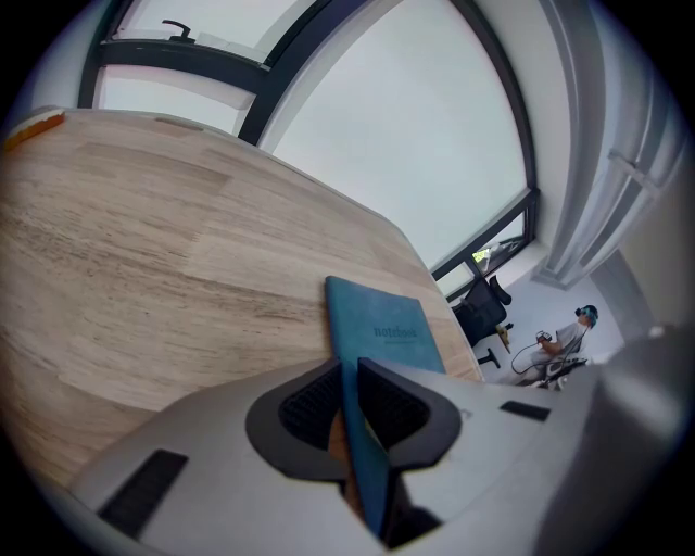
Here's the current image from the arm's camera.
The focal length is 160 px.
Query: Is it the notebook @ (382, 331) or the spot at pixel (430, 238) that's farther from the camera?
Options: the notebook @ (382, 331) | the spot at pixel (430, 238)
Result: the spot at pixel (430, 238)
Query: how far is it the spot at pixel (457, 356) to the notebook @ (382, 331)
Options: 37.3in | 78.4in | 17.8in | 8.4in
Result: 8.4in
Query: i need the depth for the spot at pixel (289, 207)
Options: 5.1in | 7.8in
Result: 7.8in
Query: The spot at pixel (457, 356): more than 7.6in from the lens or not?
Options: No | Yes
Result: Yes
